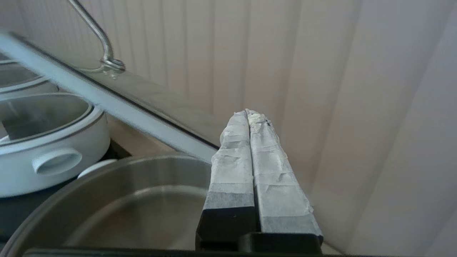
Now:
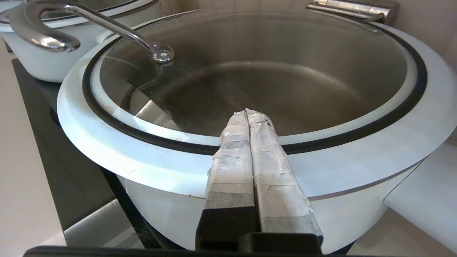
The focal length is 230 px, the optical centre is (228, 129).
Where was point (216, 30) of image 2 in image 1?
[143, 173]
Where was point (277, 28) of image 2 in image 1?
[193, 172]
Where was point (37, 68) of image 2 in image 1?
out of view
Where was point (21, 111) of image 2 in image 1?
out of view
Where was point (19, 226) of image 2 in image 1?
out of view
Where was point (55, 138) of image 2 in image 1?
out of view
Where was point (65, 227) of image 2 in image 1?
out of view
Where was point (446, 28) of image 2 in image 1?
[304, 190]
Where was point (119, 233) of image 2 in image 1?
out of view
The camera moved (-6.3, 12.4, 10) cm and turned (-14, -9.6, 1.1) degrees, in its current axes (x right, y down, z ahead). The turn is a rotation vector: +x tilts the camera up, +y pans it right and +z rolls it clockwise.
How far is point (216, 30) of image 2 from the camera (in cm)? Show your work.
Match in image 1: (143, 173)
Lens distortion: small
Without the rotation = (143, 173) rotated by (14, 9.6, -1.1) degrees = (186, 117)
Parallax in y = 117 - 30 = 87 px
Pixels from centre = 117 - 129 = -12 px
Depth = (focal length × move down - pixels from centre × move ahead) / parallax = (230 × 12.4 - (-12) × 10) / 87 = (2852 - (-120)) / 87 = 2972 / 87 = 34.2 cm
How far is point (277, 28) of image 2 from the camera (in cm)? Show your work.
Match in image 1: (193, 172)
Lens distortion: small
Without the rotation = (193, 172) rotated by (14, 9.6, -1.1) degrees = (232, 115)
Parallax in y = 115 - 28 = 87 px
Pixels from centre = 115 - 129 = -14 px
Depth = (focal length × move down - pixels from centre × move ahead) / parallax = (230 × 12.4 - (-14) × 10) / 87 = (2852 - (-140)) / 87 = 2992 / 87 = 34.4 cm
